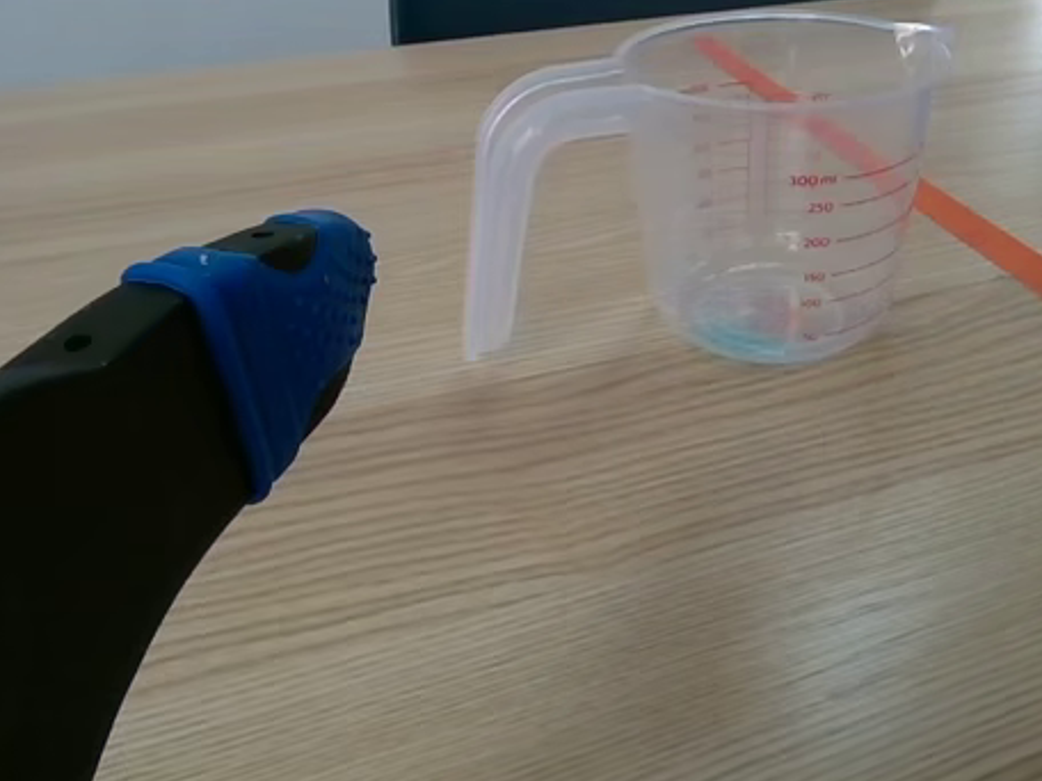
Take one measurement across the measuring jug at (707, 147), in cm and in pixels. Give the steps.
True size: about 10.6 cm
Edges: (704, 347), (709, 18)
Size in the image = sqrt((709 - 704)^2 + (347 - 18)^2) = 329 px
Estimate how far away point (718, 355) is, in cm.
27.7
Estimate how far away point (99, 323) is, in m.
0.08
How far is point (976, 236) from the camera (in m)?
0.34
